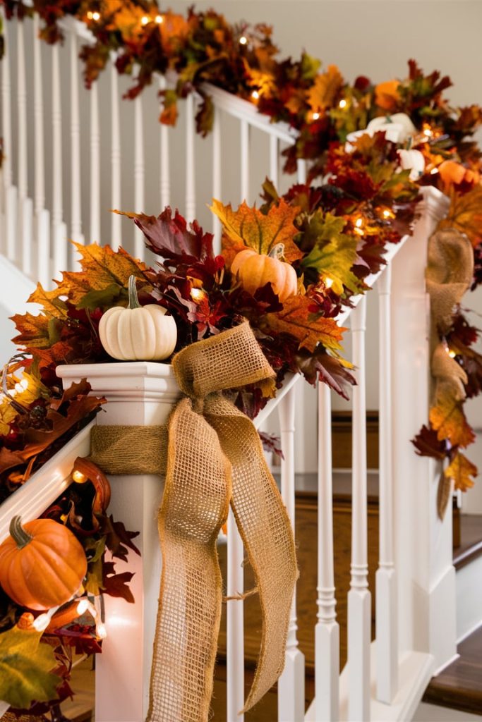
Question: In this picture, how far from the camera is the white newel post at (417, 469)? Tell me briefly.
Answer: From the lens, the white newel post at (417, 469) is about 219.4cm away.

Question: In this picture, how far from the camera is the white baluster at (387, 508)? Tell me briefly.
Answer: From the lens, the white baluster at (387, 508) is about 208.6cm away.

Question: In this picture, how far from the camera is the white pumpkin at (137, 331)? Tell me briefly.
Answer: From the lens, the white pumpkin at (137, 331) is about 142.0cm away.

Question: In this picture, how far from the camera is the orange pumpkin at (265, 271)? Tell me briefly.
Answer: From the lens, the orange pumpkin at (265, 271) is about 158.4cm away.

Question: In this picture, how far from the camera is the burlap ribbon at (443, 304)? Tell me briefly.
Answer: From the lens, the burlap ribbon at (443, 304) is about 222.6cm away.

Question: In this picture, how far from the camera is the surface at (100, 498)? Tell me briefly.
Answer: From the lens, the surface at (100, 498) is about 140.3cm away.

